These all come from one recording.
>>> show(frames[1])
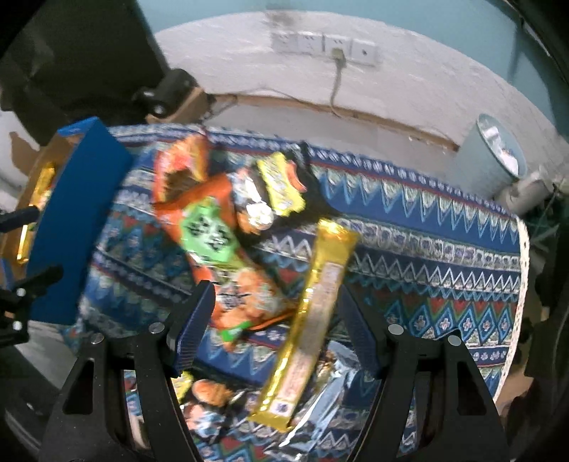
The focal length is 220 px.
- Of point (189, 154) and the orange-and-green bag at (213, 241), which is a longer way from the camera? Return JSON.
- {"value": "point (189, 154)"}
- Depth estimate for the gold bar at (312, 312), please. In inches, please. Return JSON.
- {"value_in": 7.1}
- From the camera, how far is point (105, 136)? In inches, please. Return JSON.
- {"value_in": 9.0}
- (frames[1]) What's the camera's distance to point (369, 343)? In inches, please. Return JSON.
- {"value_in": 2.7}
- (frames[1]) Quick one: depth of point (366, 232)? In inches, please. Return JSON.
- {"value_in": 8.9}
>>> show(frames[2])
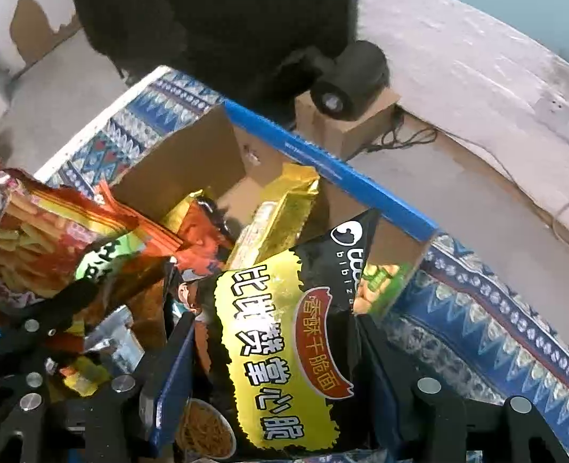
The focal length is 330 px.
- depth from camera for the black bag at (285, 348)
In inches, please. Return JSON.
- {"value_in": 3.5}
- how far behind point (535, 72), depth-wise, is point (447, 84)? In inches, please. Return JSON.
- {"value_in": 8.3}
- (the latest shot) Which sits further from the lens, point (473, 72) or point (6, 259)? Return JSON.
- {"value": "point (473, 72)"}
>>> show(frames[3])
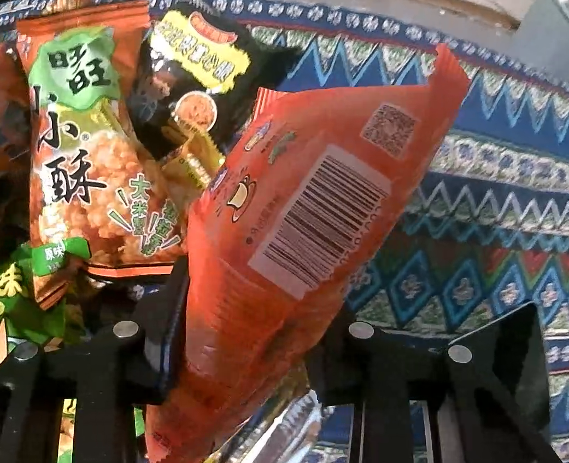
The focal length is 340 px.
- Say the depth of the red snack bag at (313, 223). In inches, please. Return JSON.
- {"value_in": 2.6}
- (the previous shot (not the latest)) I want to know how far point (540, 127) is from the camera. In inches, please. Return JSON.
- {"value_in": 22.0}
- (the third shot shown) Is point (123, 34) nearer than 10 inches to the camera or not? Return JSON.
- {"value": true}
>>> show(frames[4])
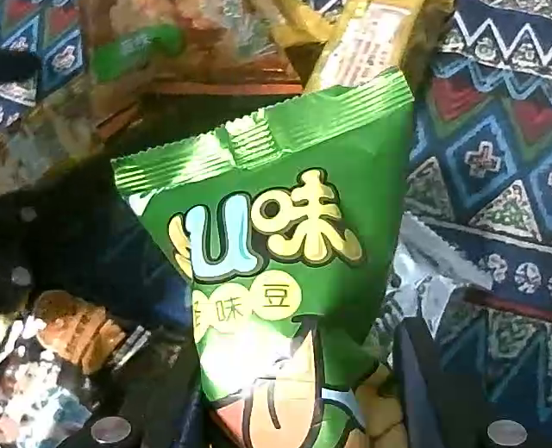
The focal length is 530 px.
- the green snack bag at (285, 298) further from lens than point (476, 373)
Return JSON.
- {"value": false}
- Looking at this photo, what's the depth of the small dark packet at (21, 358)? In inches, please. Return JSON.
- {"value_in": 7.3}
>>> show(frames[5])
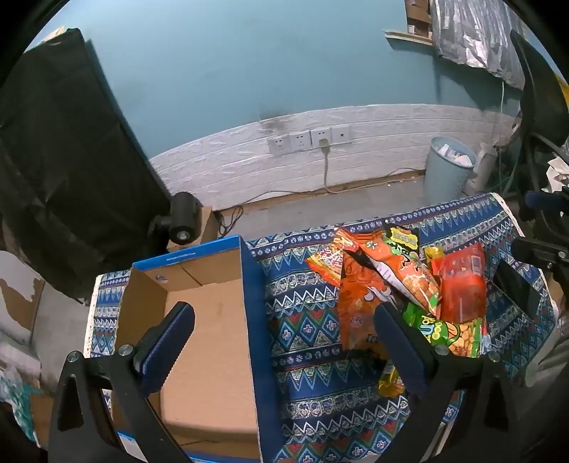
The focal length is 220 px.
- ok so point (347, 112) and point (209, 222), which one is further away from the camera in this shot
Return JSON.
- {"value": "point (209, 222)"}
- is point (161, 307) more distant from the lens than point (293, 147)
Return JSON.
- {"value": false}
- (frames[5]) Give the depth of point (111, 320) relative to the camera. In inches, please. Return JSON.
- {"value_in": 15.1}
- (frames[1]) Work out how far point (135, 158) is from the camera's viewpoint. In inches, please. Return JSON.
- {"value_in": 11.9}
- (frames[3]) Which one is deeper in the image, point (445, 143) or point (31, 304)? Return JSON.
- {"value": "point (445, 143)"}
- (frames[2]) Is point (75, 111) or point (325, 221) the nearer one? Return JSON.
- {"value": "point (325, 221)"}
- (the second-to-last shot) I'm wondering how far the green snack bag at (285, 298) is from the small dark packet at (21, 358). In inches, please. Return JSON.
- {"value_in": 5.4}
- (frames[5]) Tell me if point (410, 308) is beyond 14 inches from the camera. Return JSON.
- {"value": false}
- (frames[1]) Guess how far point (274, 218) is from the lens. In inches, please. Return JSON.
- {"value_in": 8.5}
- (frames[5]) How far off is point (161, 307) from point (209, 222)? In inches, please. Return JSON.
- {"value_in": 23.6}
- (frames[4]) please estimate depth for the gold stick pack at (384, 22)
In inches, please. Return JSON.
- {"value_in": 7.4}
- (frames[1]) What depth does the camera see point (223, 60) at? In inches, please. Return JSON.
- {"value_in": 25.3}
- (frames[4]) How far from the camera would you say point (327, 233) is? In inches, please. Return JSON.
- {"value_in": 4.2}
